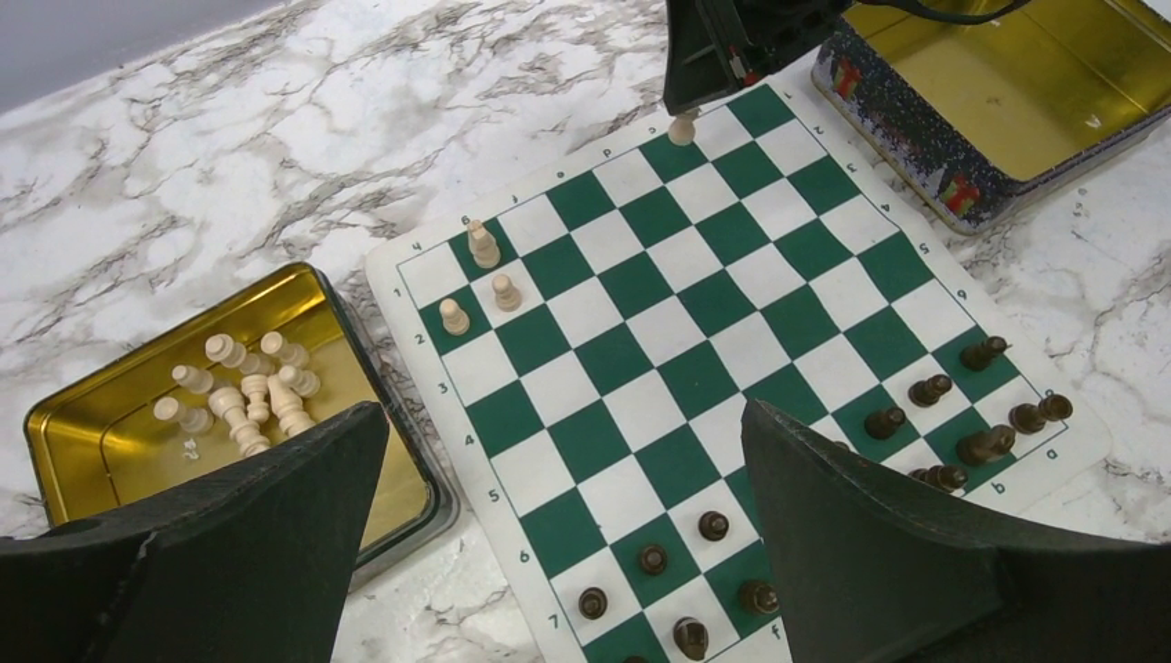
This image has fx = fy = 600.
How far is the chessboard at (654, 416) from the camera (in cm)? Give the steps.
Physical size ~ 33.4 cm
Edge pixels: (471, 504), (961, 269)
Size in the image = sqrt((961 - 471)**2 + (504 - 269)**2) = 543 px
Distance from the camera = focal length * physical size / size in the image = 600 * 33.4 / 543 = 36.9 cm
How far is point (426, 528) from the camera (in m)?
0.30
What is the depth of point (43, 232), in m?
0.43
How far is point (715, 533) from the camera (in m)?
0.32
